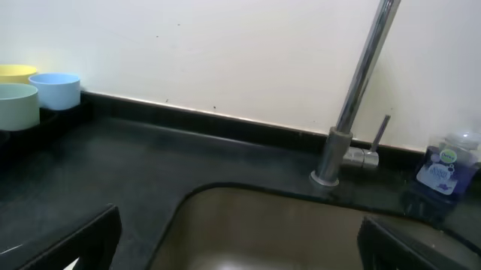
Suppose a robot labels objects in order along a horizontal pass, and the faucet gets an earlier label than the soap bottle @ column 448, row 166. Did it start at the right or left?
left
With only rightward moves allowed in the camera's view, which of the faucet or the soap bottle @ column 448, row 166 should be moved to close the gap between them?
the faucet
